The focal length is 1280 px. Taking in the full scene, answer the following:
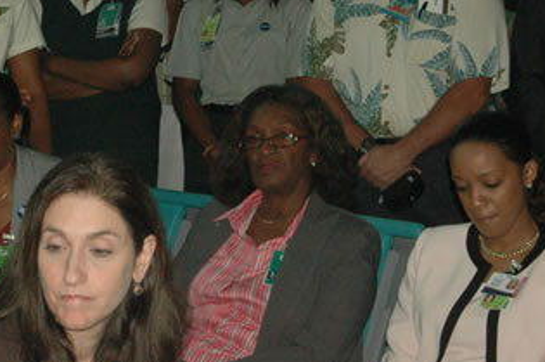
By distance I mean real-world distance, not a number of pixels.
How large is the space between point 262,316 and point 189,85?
1.98 m

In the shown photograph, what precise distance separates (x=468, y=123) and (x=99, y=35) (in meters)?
1.84

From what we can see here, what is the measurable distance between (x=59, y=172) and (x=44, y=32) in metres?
2.49

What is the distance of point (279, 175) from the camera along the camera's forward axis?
11.0ft

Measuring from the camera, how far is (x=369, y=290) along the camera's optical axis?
3166 millimetres

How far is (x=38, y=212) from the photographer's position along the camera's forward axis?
2220 millimetres

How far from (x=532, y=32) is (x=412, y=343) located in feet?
4.75

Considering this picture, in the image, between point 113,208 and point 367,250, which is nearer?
point 113,208

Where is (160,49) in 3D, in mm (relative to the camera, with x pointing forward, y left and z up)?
(4629, 408, 479)

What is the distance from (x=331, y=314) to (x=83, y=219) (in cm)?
105

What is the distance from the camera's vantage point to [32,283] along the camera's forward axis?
214cm

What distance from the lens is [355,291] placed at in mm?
3131

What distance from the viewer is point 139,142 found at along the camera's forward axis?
4.63 meters

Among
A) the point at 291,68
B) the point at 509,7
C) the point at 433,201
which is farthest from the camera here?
the point at 509,7

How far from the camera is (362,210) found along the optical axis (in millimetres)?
4028

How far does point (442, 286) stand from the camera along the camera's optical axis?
303 centimetres

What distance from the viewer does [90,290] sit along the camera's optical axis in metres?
2.16

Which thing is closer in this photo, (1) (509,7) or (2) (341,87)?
(2) (341,87)

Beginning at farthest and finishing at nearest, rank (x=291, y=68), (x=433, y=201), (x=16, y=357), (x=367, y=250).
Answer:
(x=291, y=68)
(x=433, y=201)
(x=367, y=250)
(x=16, y=357)

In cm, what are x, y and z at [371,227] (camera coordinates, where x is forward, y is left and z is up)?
(324, -24, -12)

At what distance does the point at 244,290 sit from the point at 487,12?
4.24 feet

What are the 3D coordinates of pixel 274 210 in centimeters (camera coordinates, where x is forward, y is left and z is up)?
(340, 0, -8)
